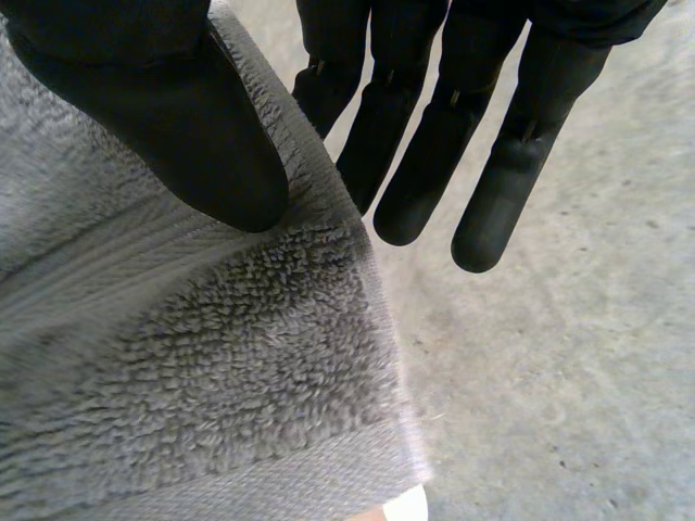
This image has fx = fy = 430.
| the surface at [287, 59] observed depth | 671 millimeters. |
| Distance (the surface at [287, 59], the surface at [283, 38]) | 34 millimeters. |
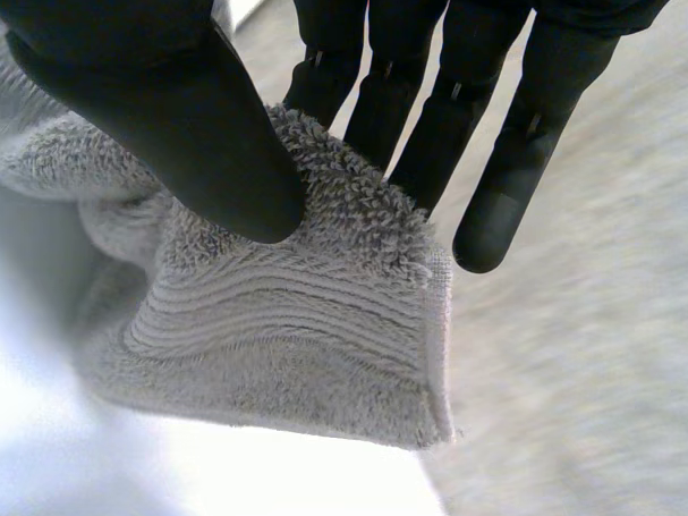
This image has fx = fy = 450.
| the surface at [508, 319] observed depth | 548 millimeters. |
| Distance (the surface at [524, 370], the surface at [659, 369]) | 135 millimeters. |
